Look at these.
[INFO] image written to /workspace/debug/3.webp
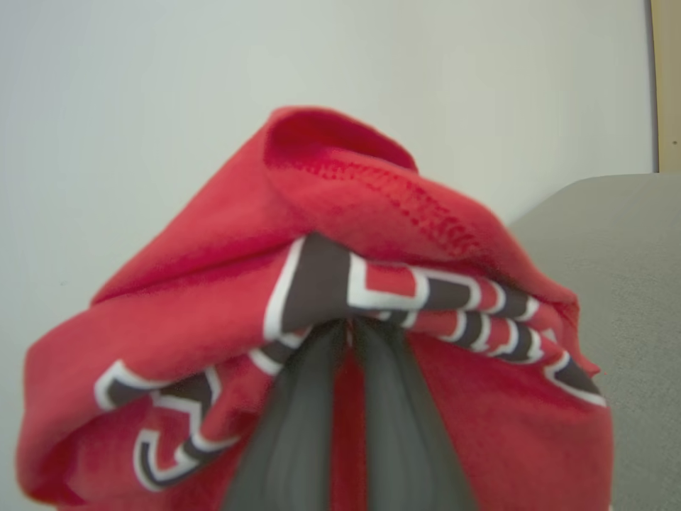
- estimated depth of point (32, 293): 13.8 in
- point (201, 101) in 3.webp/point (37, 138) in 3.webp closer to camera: Point (37, 138) in 3.webp
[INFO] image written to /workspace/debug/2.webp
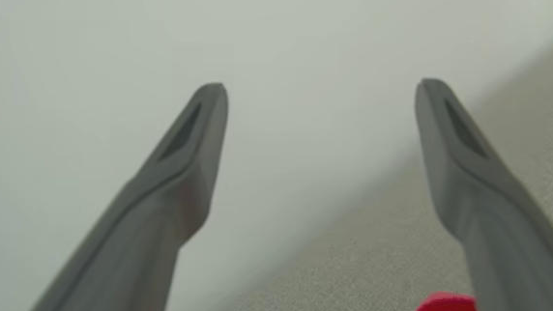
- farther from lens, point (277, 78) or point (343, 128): Point (343, 128)
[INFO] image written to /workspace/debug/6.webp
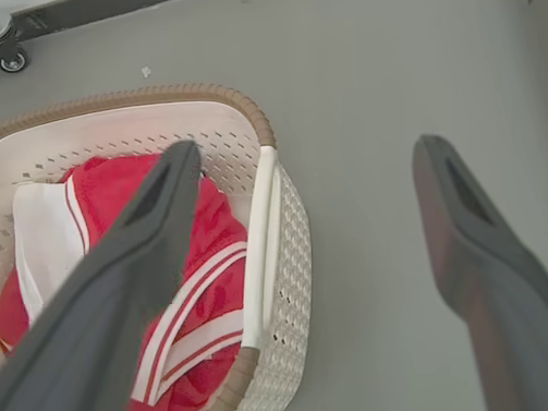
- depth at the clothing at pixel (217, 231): 16.4 in
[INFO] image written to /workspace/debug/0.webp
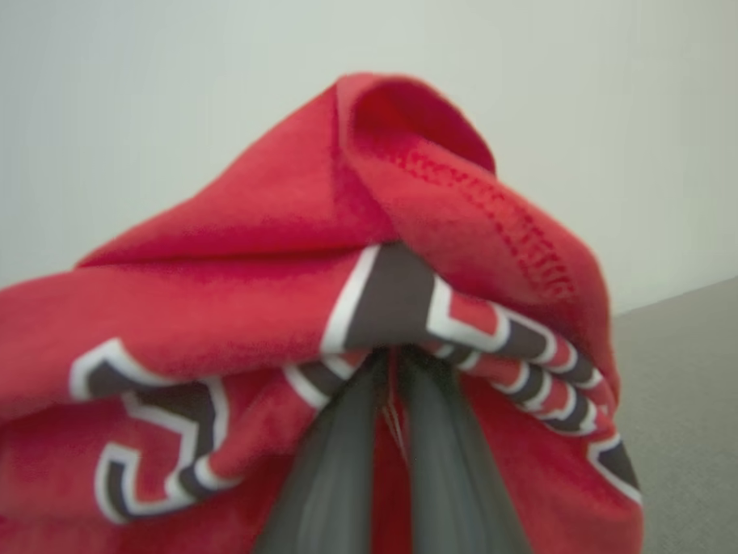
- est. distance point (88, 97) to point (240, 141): 7.9 in
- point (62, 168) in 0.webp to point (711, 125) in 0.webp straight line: 39.3 in
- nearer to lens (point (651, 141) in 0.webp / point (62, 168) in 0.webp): Point (62, 168) in 0.webp
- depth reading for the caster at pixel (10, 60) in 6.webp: 27.2 in
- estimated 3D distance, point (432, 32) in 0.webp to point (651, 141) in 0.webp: 15.3 in
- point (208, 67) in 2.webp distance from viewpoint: 14.3 in
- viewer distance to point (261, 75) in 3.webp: 17.2 in
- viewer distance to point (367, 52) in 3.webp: 19.5 in
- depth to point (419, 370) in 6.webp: 16.0 in
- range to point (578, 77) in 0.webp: 23.0 in
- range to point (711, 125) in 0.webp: 25.2 in
